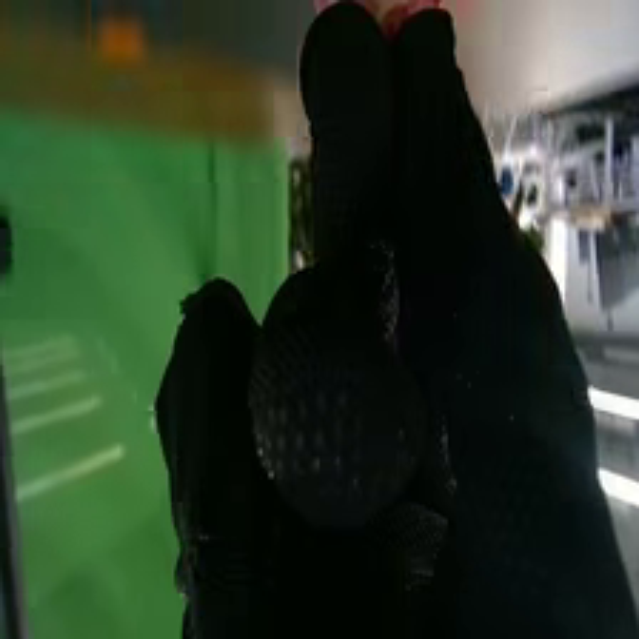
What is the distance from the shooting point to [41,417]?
872mm

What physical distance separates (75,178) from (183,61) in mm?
950

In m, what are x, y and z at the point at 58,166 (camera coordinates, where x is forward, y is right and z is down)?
(0.880, -0.728, -0.233)

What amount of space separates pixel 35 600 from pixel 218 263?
77.7cm

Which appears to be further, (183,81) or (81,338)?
(81,338)

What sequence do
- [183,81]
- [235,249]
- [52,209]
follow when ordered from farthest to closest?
[235,249]
[52,209]
[183,81]

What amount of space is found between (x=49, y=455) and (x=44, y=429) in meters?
0.044

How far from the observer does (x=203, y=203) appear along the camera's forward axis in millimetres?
1221

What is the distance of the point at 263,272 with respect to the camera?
4.588 ft

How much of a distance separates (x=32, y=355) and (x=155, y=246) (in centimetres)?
37.1

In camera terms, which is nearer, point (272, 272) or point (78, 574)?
point (78, 574)

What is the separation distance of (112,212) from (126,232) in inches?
2.02

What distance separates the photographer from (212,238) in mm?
1252

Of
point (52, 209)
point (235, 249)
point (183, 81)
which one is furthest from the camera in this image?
point (235, 249)

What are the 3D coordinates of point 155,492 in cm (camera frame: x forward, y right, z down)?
(111.0, -57.9, 34.1)

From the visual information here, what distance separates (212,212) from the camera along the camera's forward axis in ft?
4.087

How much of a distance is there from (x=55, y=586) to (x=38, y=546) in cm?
8.2

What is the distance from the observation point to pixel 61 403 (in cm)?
90.4

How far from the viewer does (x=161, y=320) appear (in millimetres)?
1118

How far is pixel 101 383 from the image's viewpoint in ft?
3.217

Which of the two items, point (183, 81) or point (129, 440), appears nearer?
point (183, 81)

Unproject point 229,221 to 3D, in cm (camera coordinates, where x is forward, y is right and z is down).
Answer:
(126.8, -36.6, -21.3)

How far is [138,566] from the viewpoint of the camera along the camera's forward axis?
106.0 cm
